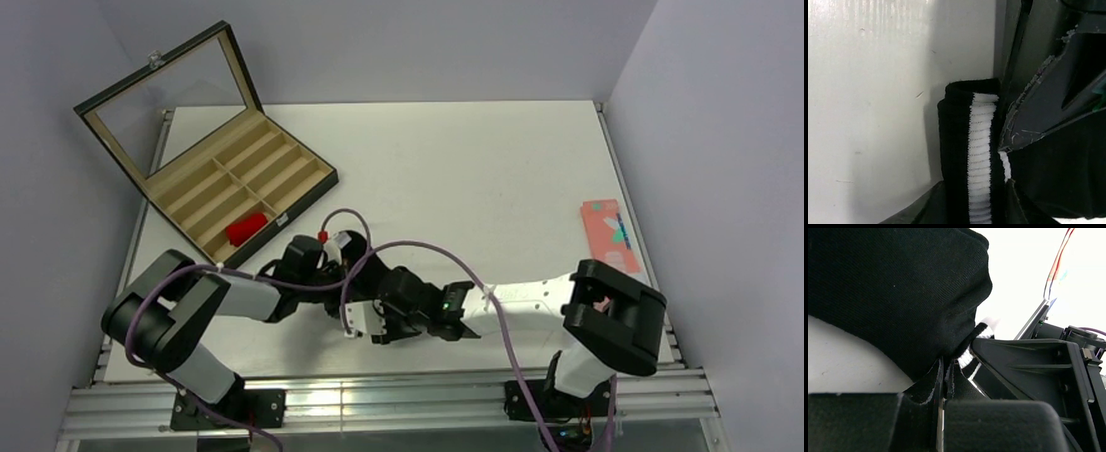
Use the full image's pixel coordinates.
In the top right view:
jaw tip to the striped cuff near (970, 162) distance: 0.9 inches
